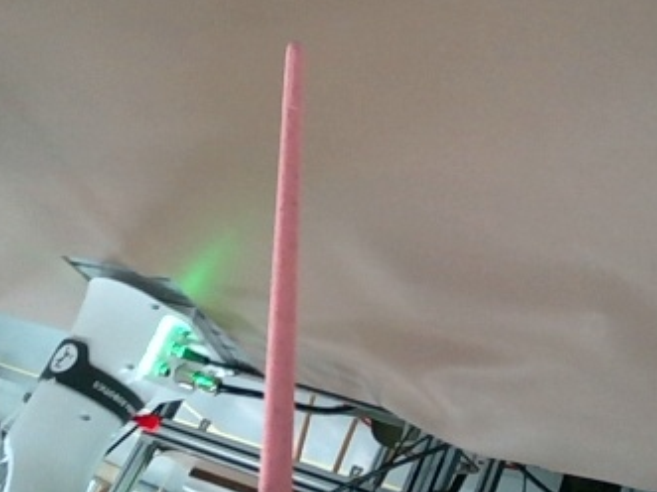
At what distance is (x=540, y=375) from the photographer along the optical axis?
69.1cm

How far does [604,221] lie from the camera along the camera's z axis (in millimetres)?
475

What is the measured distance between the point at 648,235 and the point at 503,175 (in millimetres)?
95

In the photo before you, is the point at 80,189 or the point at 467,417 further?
the point at 467,417

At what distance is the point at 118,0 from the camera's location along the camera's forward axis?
0.51 m

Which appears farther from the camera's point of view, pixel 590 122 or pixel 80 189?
pixel 80 189

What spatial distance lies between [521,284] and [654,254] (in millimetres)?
116

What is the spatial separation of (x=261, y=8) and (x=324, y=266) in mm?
290

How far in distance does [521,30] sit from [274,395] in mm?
281

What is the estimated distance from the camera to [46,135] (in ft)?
2.36

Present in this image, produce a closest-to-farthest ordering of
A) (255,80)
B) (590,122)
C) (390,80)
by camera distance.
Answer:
(590,122) < (390,80) < (255,80)

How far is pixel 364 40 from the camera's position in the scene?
1.438ft

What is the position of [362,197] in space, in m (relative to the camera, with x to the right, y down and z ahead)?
(0.025, -0.036, 0.574)

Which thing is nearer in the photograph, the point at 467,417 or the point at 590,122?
the point at 590,122

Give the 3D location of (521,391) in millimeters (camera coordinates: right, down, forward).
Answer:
(185, 141, 734)

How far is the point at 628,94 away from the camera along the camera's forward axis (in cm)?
38.7

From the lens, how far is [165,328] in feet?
3.11

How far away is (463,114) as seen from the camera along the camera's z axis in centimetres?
45.2

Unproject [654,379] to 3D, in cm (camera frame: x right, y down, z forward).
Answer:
(26.0, 10.7, 60.8)

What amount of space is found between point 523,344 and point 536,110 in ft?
0.94

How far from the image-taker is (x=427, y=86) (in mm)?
446

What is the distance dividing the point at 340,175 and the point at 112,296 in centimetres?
49.7

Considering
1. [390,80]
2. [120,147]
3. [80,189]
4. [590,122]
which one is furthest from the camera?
[80,189]
